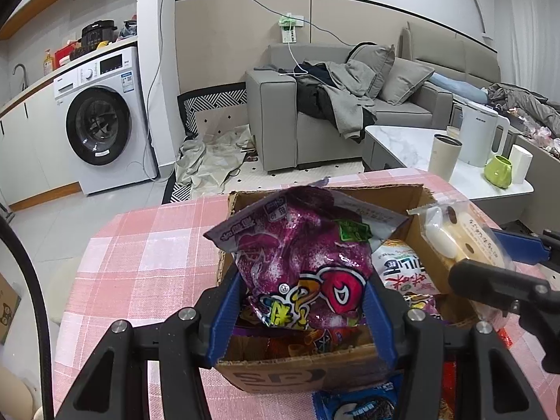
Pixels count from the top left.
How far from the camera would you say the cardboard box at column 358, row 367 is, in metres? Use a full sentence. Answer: The cardboard box at column 358, row 367 is at a depth of 0.113 m.
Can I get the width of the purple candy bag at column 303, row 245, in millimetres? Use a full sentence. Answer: The purple candy bag at column 303, row 245 is approximately 64 mm in width.
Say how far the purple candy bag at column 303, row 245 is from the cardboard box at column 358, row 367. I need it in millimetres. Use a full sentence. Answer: The purple candy bag at column 303, row 245 and the cardboard box at column 358, row 367 are 85 mm apart.
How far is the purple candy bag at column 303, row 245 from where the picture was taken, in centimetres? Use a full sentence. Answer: Along the camera's viewing axis, the purple candy bag at column 303, row 245 is 9.6 cm out.
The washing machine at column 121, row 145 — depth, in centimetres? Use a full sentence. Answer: In this image, the depth of the washing machine at column 121, row 145 is roughly 108.7 cm.
